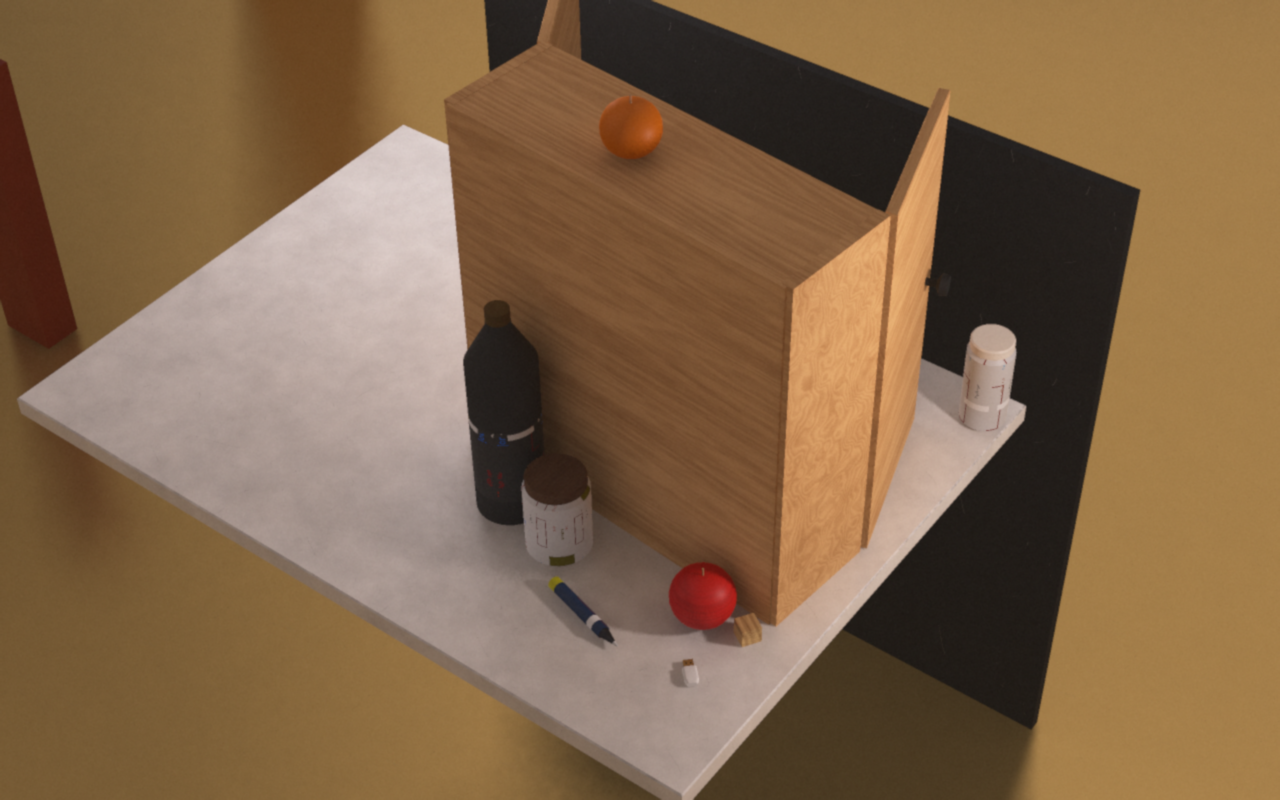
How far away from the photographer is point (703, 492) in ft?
7.575

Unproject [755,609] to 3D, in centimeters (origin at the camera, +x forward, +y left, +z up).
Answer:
(236.3, -13.5, -24.4)

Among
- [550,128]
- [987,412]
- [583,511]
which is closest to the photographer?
[550,128]

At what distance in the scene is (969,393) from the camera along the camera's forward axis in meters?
2.559

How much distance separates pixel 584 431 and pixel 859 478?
0.333 meters

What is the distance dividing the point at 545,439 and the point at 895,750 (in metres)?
1.129

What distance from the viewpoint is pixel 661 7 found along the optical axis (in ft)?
9.699

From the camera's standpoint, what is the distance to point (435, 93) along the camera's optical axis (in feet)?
15.560

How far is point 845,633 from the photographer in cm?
351.8

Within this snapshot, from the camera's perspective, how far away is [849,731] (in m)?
3.362

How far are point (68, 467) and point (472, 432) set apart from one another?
1.689 meters

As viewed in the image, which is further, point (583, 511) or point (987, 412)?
point (987, 412)

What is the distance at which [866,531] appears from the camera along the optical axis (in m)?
2.424

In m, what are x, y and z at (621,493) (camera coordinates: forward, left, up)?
(2.434, 0.022, -0.112)

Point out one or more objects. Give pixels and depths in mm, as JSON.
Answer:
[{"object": "bottle", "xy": [502, 413], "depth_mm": 2355}, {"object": "cube", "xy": [747, 630], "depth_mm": 2322}]

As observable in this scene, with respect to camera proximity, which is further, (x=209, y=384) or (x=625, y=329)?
(x=209, y=384)

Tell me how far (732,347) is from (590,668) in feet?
1.433

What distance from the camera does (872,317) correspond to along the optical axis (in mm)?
2175
